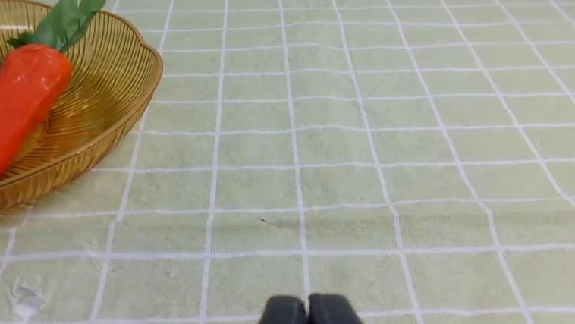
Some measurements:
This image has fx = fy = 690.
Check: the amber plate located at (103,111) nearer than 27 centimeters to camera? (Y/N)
N
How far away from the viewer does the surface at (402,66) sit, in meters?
The surface at (402,66) sits about 0.507 meters away.
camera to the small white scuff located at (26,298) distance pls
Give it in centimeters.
Estimated at 31.3 centimeters.
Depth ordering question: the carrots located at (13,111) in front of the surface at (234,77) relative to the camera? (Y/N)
Y
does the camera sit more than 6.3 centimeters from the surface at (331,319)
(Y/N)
Y
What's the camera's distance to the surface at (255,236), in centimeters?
I'd say 34.9 centimeters.
